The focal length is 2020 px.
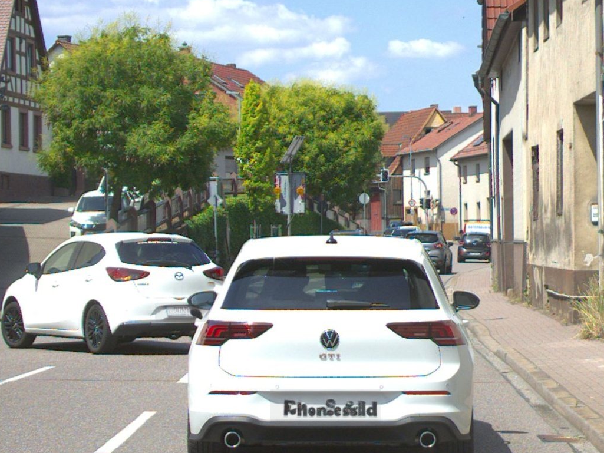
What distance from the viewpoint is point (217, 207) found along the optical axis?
73.0 m

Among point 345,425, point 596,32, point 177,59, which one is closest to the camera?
point 345,425

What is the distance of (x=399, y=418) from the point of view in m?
11.4

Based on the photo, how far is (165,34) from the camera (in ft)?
186

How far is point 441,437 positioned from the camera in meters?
11.8

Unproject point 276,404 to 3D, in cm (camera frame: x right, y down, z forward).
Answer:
(-15, 100, 1141)

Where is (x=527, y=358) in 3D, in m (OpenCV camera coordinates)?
(2.45, 1.43, 21.89)

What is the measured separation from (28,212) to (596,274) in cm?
4577

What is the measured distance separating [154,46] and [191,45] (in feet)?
3.35

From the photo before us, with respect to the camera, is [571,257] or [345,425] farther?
[571,257]

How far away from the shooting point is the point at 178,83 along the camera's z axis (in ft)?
182

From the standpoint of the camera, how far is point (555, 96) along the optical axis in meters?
32.9

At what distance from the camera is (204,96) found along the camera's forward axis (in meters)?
57.2

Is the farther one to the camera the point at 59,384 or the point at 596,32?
the point at 596,32

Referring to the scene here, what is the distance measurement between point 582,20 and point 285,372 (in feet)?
58.6

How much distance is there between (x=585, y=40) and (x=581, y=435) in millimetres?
14537

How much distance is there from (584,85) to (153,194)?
3133cm

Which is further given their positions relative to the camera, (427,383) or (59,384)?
(59,384)

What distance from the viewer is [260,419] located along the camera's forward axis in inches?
449

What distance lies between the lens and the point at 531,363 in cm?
2124

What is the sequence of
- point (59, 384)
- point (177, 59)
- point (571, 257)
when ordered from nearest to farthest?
point (59, 384) → point (571, 257) → point (177, 59)

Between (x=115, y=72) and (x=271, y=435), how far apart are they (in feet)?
148

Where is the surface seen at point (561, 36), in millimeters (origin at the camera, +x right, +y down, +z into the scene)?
(4098, -2991, 31811)
